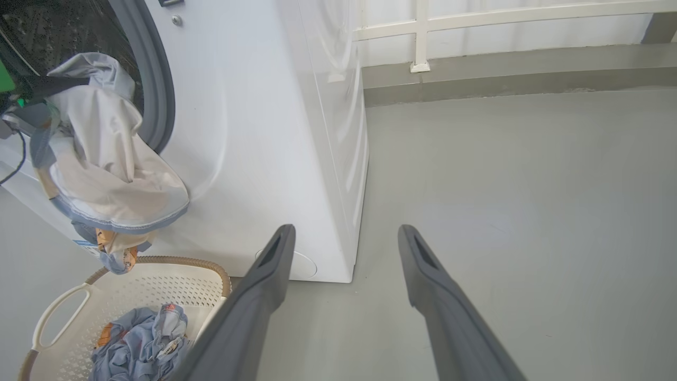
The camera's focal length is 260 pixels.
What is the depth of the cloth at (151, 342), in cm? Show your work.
Physical span ≈ 13.7 cm
Edge pixels: (97, 342), (187, 342)
Span in pixels = 187 − 97 = 90 px
Distance from the camera = focal length × physical span / span in pixels = 260 × 13.7 / 90 = 39.6 cm
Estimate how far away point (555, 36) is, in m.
0.914
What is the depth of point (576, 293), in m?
0.387
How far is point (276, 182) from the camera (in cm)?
29.6
